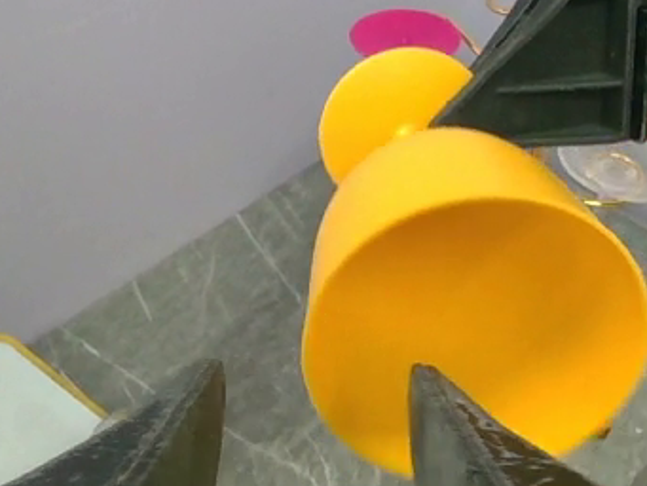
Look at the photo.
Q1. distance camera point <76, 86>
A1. ~25.4 inches

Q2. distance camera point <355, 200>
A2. ~7.5 inches

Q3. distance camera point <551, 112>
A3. ~12.0 inches

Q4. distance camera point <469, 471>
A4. ~3.6 inches

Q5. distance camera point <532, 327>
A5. ~7.8 inches

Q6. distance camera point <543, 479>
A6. ~3.4 inches

